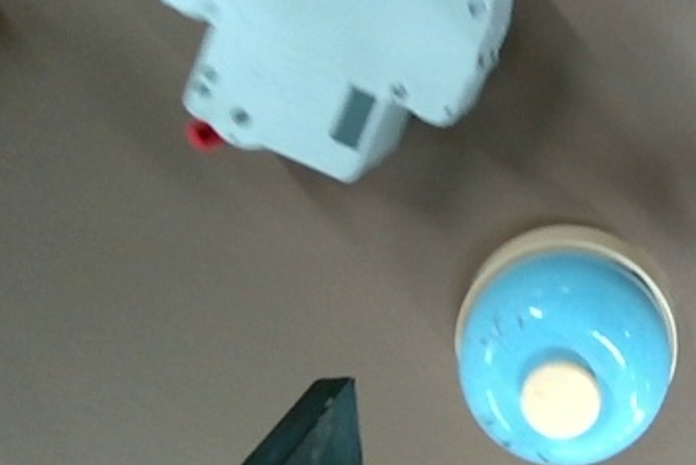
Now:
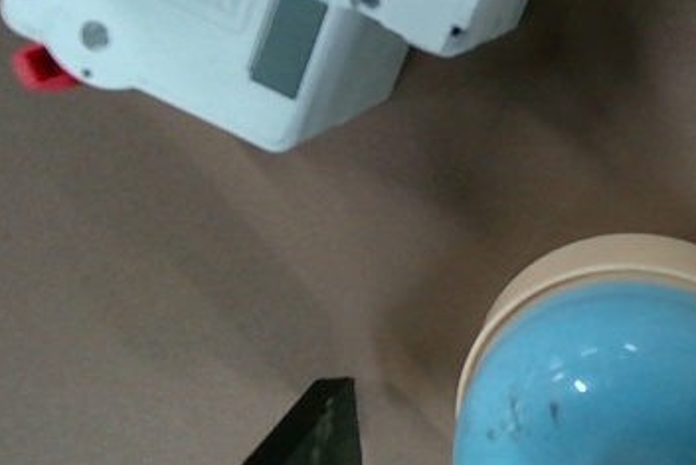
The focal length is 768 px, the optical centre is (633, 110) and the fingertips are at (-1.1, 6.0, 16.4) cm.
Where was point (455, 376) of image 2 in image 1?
[453, 318]
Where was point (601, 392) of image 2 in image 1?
[550, 314]
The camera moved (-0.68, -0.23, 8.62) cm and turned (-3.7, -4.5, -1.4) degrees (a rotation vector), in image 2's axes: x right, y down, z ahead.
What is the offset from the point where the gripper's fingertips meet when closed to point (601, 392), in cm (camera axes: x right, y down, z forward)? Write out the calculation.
In image 1: (550, 314)
Lens distortion: small
Corrected for the turn = (550, 314) rotated by (3.7, 4.5, 1.4) degrees = (607, 259)
Disparity in y = 259 − 392 = -133 px
Pixels from centre = 259 − 110 = 149 px
Depth = (focal length × move down − pixels from centre × move ahead) / disparity = (768 × (-0.23) − 149 × 8.62) / (-133) = (-176.64 − 1284.38) / (-133) = -1461.02 / (-133) = 11.0 cm
Right of the camera = (x − centre x) × depth / focal length = (601 − 633) × 11.0 / 768 = -0.5 cm
Down from the camera = (y − centre y) × depth / focal length = (392 − 110) × 11.0 / 768 = 4.0 cm
From the fingertips = (right, down, depth) − fingertips = (-0.5, 4.0, 11.0) − (-1.1, 6.0, 16.4) = (0.6, -2.0, -5.4) cm
Is that point where the fingertips would close? no
